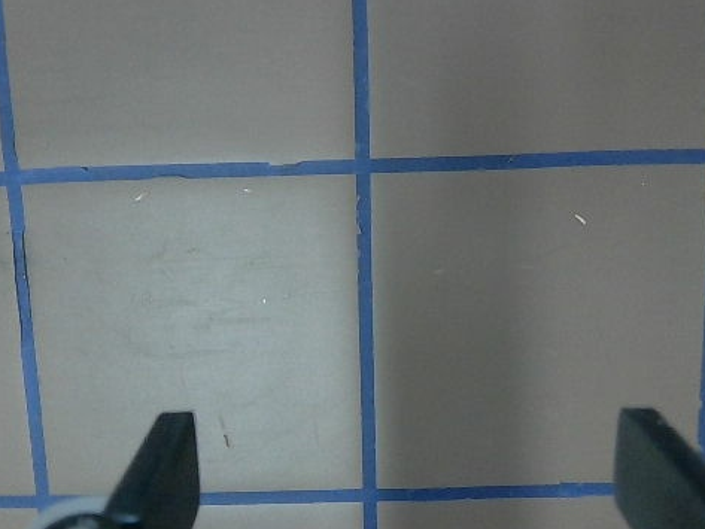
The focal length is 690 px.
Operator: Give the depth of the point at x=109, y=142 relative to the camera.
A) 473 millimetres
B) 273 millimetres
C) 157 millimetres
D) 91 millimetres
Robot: A
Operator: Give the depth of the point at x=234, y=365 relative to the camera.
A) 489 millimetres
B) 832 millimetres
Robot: A
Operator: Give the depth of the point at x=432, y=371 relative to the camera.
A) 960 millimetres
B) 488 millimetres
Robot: B
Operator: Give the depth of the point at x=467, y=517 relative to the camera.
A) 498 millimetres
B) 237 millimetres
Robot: A
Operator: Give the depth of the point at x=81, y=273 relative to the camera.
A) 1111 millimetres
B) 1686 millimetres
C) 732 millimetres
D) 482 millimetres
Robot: D
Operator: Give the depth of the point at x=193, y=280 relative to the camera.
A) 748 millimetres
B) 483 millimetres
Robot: B
